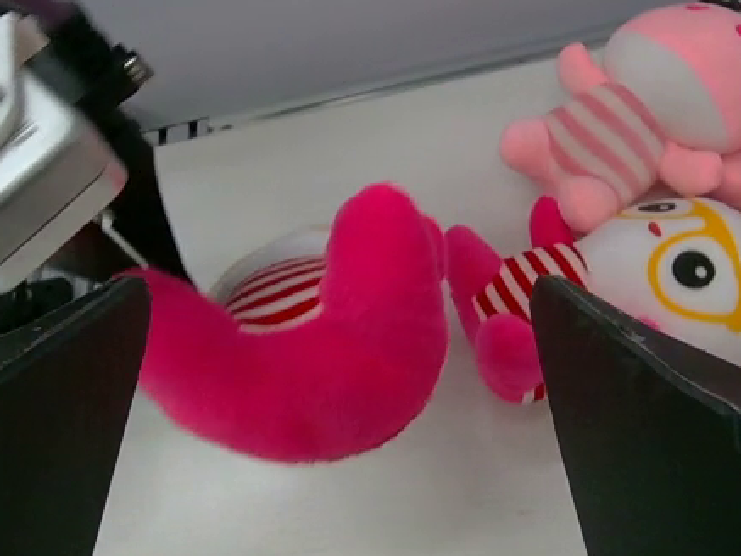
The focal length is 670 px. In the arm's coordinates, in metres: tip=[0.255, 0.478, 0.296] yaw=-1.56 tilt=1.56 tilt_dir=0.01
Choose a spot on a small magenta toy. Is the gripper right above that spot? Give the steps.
Small magenta toy: pixel (685, 265)
Spot straight below the gripper: (379, 432)
Offset right in the image ≈ 0.154 m
Offset up in the image ≈ 0.114 m
Image right, in the arm's axes = (cos(yaw), sin(yaw)) = (cos(-1.56), sin(-1.56)) = (0.011, -1.000)
Image up, in the arm's axes = (-sin(yaw), cos(yaw)) = (1.000, 0.011)
Move = offset right × image right + offset up × image up = 0.154 × (0.011, -1.000) + 0.114 × (1.000, 0.011) = (0.116, -0.153) m
New position = tip + move = (0.255, 0.478) + (0.116, -0.153) = (0.371, 0.325) m
Length of the move = √(0.116² + (-0.153)²) = 0.192 m
Lined up (within 0.02 m)? 0.192 ≥ 0.02, so no
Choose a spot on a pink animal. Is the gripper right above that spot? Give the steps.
Pink animal: pixel (685, 85)
Spot straight below the gripper: (379, 432)
Offset right in the image ≈ 0.187 m
Offset up in the image ≈ 0.232 m
Image right, in the arm's axes = (cos(yaw), sin(yaw)) = (cos(-1.56), sin(-1.56)) = (0.011, -1.000)
Image up, in the arm's axes = (-sin(yaw), cos(yaw)) = (1.000, 0.011)
Move = offset right × image right + offset up × image up = 0.187 × (0.011, -1.000) + 0.232 × (1.000, 0.011) = (0.234, -0.184) m
New position = tip + move = (0.255, 0.478) + (0.234, -0.184) = (0.489, 0.294) m
Length of the move = √(0.234² + (-0.184)²) = 0.298 m
Lined up (within 0.02 m)? 0.298 ≥ 0.02, so no
